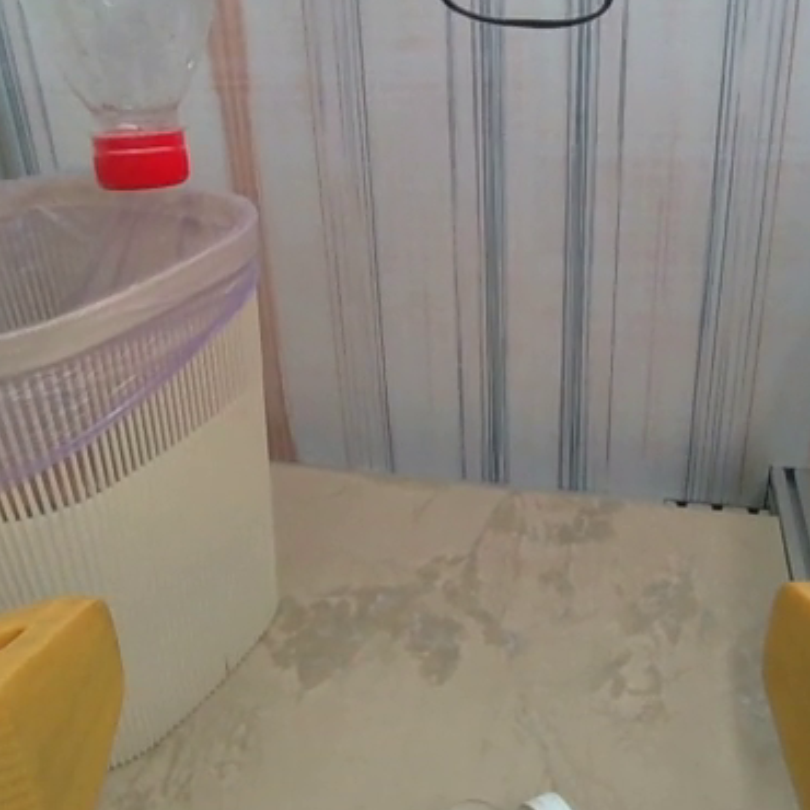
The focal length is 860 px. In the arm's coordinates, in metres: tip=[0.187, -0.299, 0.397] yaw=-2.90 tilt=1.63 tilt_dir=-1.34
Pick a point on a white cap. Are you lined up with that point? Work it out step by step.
White cap: at (550, 806)
Going straight down, the gripper lands: below the picture
Gap right in the picture ≈ 0.041 m
Gap up in the picture ≈ 0.229 m
Picture right, in the arm's axes = (cos(yaw), sin(yaw)) = (cos(-2.90), sin(-2.90)) = (-0.971, -0.239)
Picture up, in the arm's axes = (-sin(yaw), cos(yaw)) = (0.239, -0.971)
Move = gap right × picture right + gap up × picture up = 0.041 × (-0.971, -0.239) + 0.229 × (0.239, -0.971) = (0.015, -0.232) m
Target = tip + move = (0.187, -0.299) + (0.015, -0.232) = (0.202, -0.531) m
Length of the move = √(0.015² + (-0.232)²) = 0.232 m
Lined up (within 0.02 m)? 0.232 ≥ 0.02, so no
